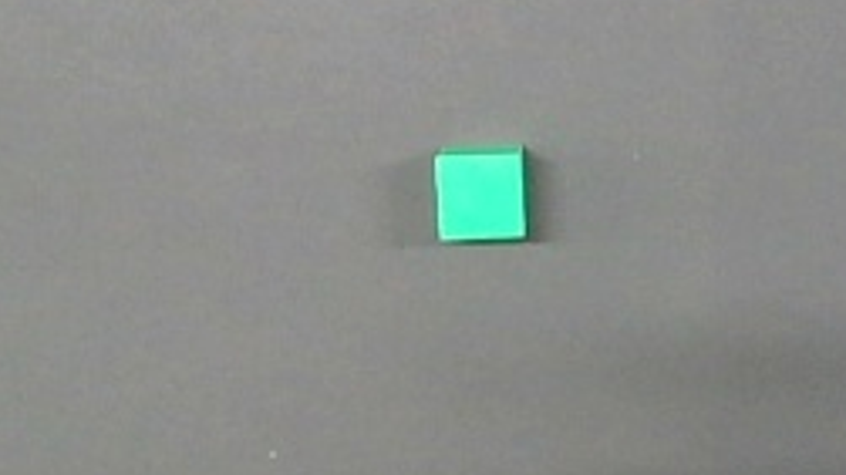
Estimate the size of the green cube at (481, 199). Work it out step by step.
True span ≈ 3.9 cm
Edges: (481, 149), (481, 240)
Apparent span = 240 - 149 = 91 px
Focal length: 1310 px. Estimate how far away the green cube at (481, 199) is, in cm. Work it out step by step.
Depth = focal length × true span / apparent span = 1310 × 3.9 / 91 = 56.1 cm
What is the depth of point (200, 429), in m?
0.596
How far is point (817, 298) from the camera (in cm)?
57.5
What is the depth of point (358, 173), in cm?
57.0
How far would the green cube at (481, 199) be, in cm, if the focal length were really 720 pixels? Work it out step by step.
Depth = focal length × true span / apparent span = 720 × 3.9 / 91 = 30.9 cm
